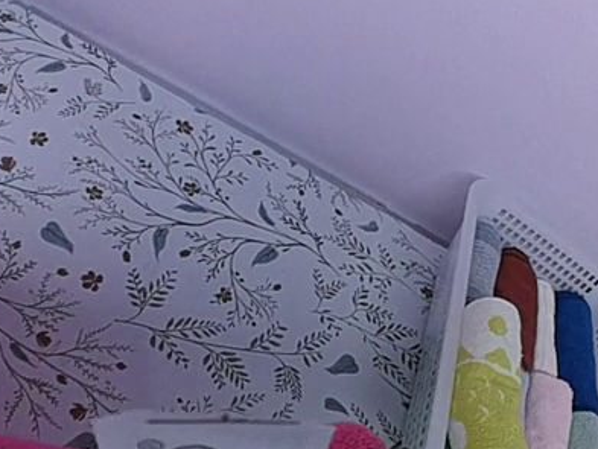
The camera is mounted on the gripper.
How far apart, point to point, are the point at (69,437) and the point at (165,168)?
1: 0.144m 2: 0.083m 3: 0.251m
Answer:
3: 0.251m
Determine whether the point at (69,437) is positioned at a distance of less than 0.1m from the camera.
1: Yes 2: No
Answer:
2: No
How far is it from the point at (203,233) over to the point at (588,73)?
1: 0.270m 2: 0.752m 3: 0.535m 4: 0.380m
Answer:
4: 0.380m
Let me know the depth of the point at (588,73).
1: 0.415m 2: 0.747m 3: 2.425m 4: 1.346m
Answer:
1: 0.415m
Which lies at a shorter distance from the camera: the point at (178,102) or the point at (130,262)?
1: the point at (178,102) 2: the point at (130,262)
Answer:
2: the point at (130,262)
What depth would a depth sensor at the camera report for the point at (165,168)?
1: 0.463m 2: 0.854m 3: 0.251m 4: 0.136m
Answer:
1: 0.463m
